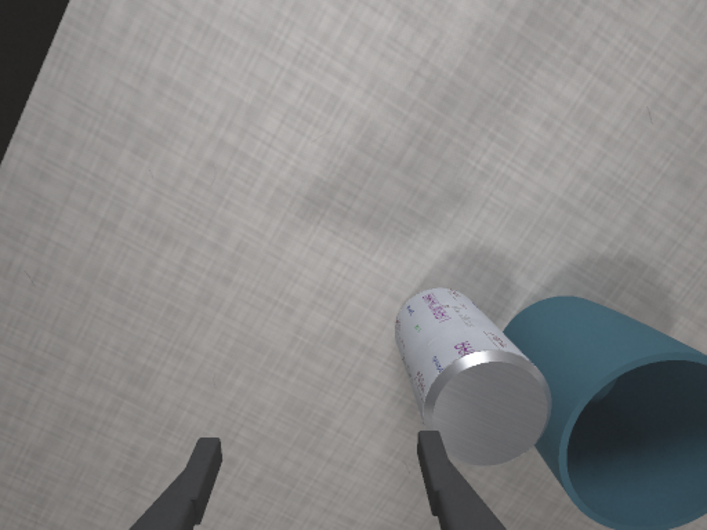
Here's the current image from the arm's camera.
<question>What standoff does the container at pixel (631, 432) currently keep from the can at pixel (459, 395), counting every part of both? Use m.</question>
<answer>0.013 metres.</answer>
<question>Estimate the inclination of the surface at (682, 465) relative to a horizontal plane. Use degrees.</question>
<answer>90 deg.</answer>
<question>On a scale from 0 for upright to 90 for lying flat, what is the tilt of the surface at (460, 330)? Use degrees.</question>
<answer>0 deg.</answer>
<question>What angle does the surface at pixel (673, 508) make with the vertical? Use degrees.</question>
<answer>0 deg.</answer>
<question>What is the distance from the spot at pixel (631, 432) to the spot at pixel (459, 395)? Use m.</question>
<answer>0.183 metres.</answer>
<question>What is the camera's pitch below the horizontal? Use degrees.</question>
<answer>77 deg.</answer>
